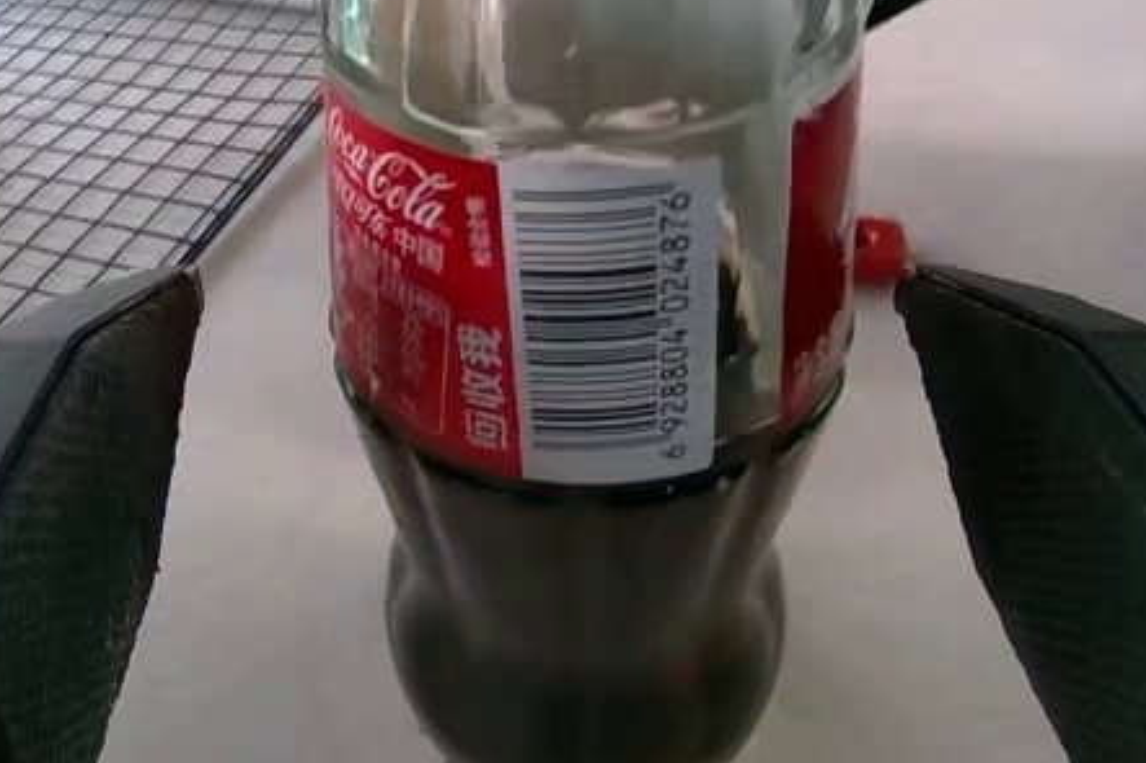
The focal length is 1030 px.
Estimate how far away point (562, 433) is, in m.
0.083
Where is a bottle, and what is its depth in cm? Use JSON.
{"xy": [601, 368], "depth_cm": 8.1}
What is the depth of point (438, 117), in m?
0.079
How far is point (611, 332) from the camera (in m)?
0.080
